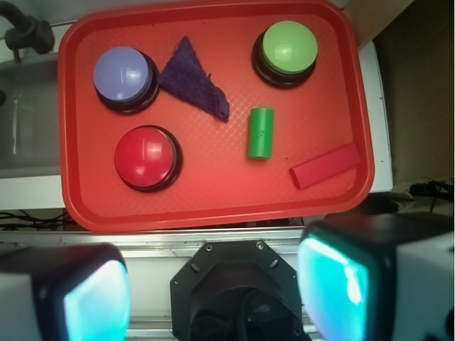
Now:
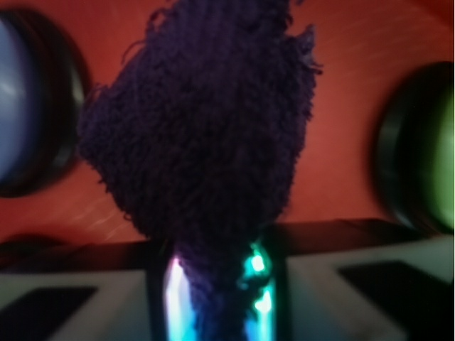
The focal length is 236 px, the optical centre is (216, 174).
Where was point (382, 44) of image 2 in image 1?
[243, 41]
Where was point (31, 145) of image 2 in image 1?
[148, 90]
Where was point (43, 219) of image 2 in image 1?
[148, 122]
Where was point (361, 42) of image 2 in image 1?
[235, 43]
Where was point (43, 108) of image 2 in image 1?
[151, 78]
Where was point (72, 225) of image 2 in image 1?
[159, 121]
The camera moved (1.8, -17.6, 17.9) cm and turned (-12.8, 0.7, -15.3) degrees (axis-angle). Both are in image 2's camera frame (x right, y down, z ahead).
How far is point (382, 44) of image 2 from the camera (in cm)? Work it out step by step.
In image 1: (243, 41)
Lens distortion: too large to triangulate
Depth by eye ≈ 9.3 cm
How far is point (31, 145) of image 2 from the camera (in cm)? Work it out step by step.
In image 1: (148, 90)
Lens distortion: too large to triangulate
Depth by eye ≈ 8.1 cm
